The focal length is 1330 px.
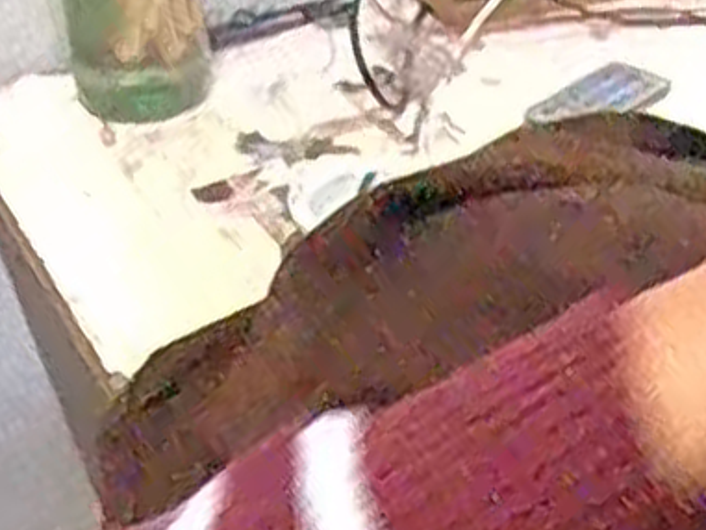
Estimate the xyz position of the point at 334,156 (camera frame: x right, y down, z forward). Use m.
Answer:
(-0.009, -0.054, 0.667)

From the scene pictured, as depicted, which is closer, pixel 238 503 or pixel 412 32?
pixel 238 503

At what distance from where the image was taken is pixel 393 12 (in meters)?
0.793

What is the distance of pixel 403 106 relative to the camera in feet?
2.318

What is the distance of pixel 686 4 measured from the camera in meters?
0.815

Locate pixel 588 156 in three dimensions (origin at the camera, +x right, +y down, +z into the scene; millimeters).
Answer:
(95, -44, 541)

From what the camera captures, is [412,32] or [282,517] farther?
[412,32]

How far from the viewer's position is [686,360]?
224 mm

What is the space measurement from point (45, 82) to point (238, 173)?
16.9 cm

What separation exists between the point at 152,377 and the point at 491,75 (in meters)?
0.318

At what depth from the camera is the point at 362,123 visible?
0.694m

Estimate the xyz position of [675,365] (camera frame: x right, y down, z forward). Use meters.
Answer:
(0.053, 0.017, 0.224)

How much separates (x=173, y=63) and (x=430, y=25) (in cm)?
17.7

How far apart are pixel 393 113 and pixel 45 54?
0.220 metres

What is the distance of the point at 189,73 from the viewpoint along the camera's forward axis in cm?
71.3

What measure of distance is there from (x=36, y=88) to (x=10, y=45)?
0.033 meters

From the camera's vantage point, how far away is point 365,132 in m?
0.683

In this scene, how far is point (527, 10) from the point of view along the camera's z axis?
0.780m

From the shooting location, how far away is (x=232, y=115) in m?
0.714

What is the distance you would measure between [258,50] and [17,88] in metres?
0.140
